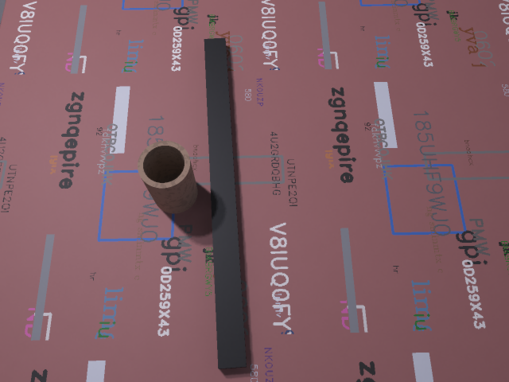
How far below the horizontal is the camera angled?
About 68 degrees
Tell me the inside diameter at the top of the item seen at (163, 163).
About 3 cm
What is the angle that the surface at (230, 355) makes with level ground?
About 0 degrees
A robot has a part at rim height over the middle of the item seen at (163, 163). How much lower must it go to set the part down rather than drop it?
About 5 cm
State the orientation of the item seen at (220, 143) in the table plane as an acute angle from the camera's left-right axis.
About 86 degrees
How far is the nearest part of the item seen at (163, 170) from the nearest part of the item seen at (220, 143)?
About 1 cm
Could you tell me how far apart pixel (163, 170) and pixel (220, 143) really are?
About 5 cm
